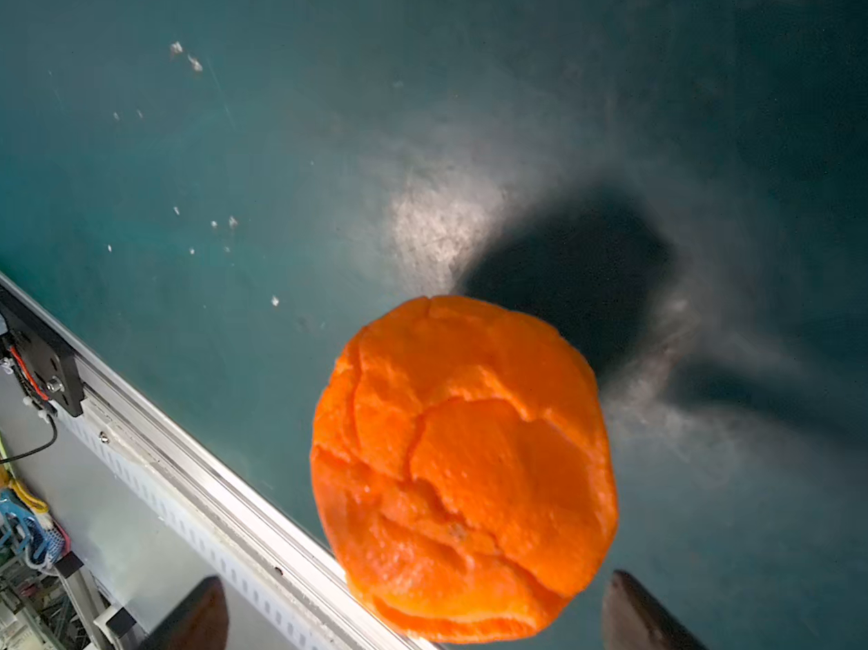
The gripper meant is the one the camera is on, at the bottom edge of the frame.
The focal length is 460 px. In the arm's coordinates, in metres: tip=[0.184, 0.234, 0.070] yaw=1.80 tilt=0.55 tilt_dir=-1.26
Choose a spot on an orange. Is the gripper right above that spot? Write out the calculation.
Orange: at (460, 448)
Where the gripper would land: (406, 610)
Gap right in the picture ≈ 0.006 m
Gap up in the picture ≈ 0.036 m
Picture right, in the arm's axes = (cos(yaw), sin(yaw)) = (cos(1.80), sin(1.80)) = (-0.227, 0.974)
Picture up, in the arm's axes = (-sin(yaw), cos(yaw)) = (-0.974, -0.227)
Move = gap right × picture right + gap up × picture up = 0.006 × (-0.227, 0.974) + 0.036 × (-0.974, -0.227) = (-0.036, -0.002) m
Target = tip + move = (0.184, 0.234) + (-0.036, -0.002) = (0.148, 0.232) m
Length of the move = √((-0.036)² + (-0.002)²) = 0.036 m
Lined up (within 0.02 m)? 0.036 ≥ 0.02, so no
